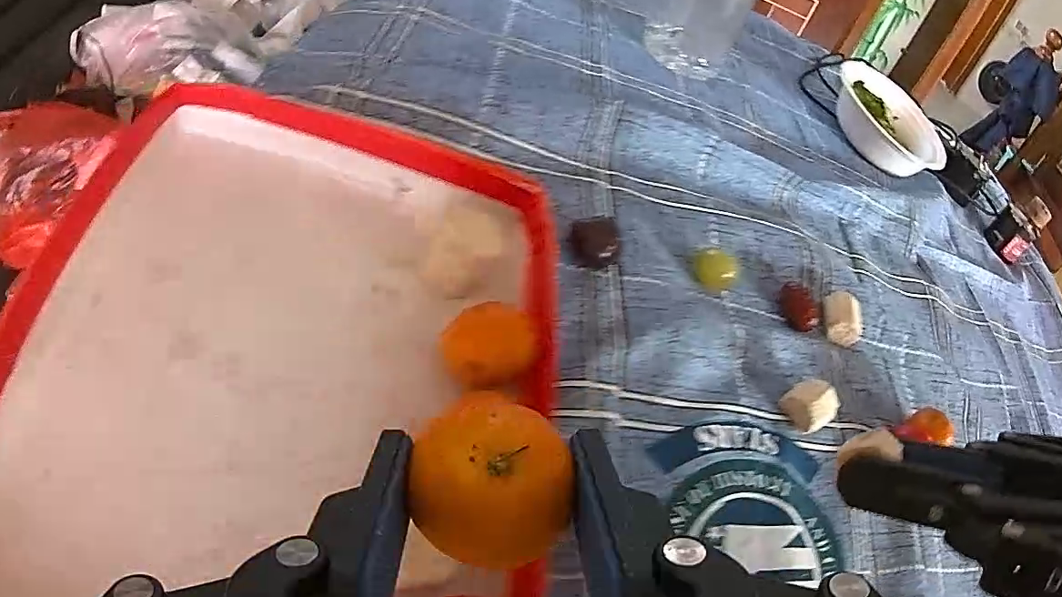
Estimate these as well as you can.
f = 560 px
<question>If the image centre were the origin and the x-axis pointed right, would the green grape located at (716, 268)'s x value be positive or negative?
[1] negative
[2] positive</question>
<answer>2</answer>
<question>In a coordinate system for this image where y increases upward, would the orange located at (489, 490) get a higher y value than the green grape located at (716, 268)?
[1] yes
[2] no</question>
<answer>2</answer>
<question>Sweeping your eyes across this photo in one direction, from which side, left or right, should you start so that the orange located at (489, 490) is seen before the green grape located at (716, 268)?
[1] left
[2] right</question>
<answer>1</answer>
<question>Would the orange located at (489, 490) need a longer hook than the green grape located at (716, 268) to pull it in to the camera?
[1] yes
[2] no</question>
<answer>2</answer>
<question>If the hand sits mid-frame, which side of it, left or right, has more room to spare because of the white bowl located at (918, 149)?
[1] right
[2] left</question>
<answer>2</answer>
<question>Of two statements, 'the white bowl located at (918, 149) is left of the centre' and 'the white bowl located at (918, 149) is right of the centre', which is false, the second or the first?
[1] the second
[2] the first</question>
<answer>2</answer>
